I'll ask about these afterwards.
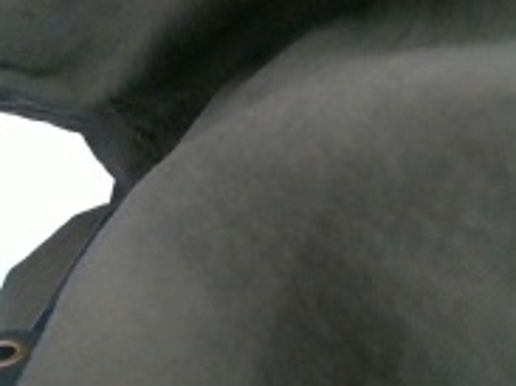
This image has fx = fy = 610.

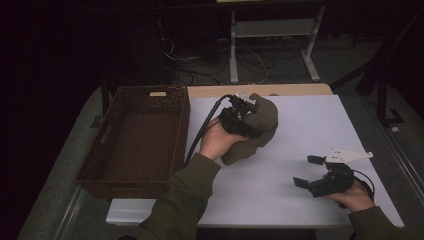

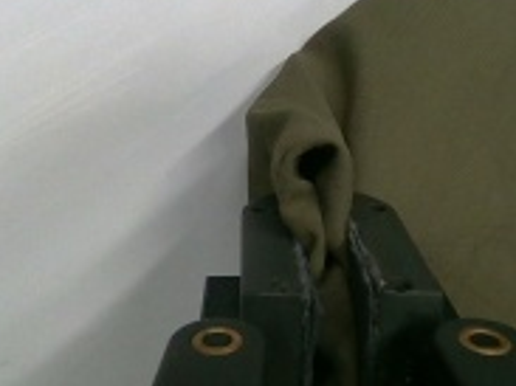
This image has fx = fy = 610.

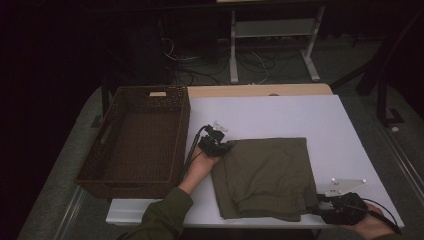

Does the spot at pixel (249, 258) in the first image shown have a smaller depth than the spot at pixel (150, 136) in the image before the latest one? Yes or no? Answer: Yes
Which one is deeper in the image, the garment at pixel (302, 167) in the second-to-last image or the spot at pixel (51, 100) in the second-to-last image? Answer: The spot at pixel (51, 100) in the second-to-last image
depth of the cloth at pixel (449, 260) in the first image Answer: 6.2 centimetres
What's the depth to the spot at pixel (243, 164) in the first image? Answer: 7.6 centimetres
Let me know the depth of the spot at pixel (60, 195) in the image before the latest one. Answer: 11.8 centimetres
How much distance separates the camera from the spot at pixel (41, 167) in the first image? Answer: 25.3 centimetres
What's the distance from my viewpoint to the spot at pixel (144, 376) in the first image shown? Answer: 7.0 centimetres
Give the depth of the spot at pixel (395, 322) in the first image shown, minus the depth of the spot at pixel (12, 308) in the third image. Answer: -4.7 centimetres
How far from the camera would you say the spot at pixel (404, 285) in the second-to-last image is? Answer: 7.8 centimetres
